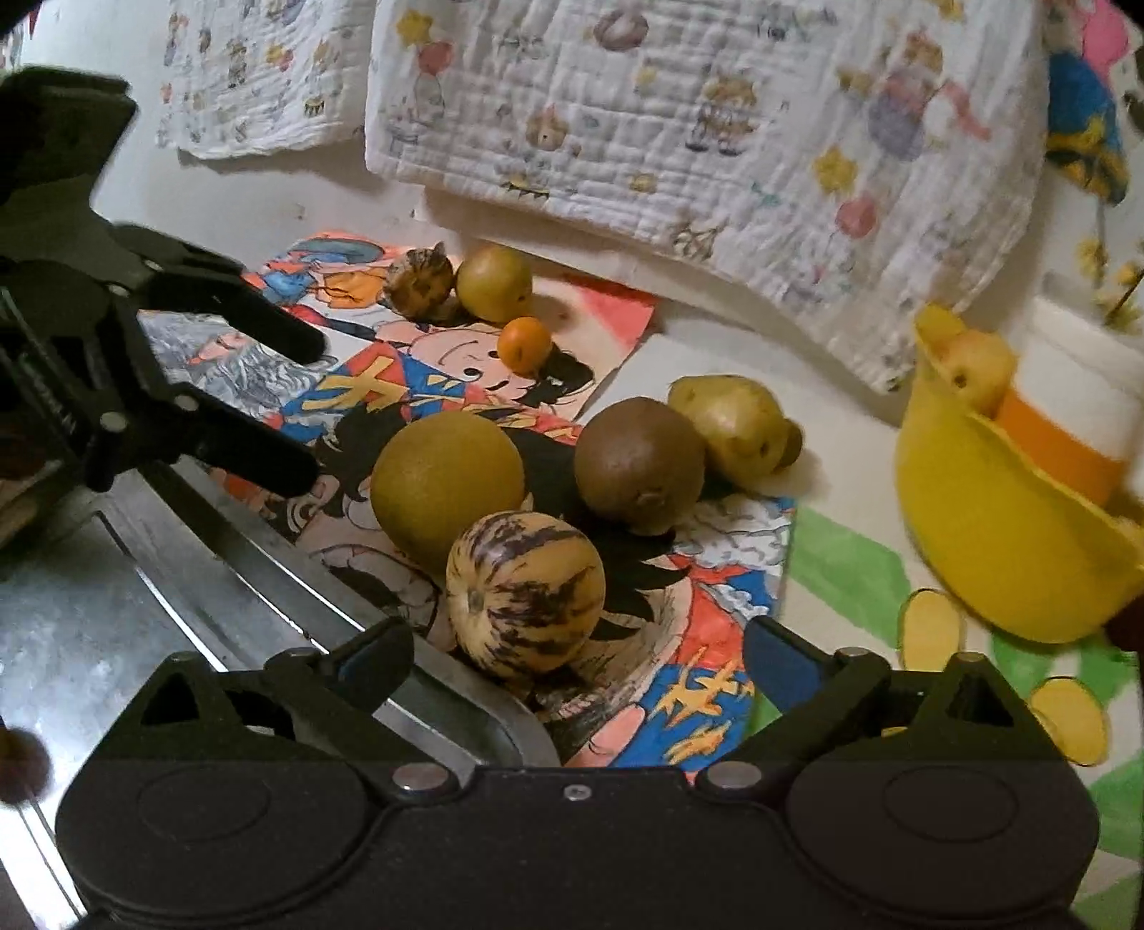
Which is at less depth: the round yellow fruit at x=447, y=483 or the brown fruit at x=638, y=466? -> The round yellow fruit.
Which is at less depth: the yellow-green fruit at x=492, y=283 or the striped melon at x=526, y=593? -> The striped melon.
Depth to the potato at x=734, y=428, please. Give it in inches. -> Around 9.2 inches.
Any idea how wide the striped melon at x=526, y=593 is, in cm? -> Around 5.1 centimetres.
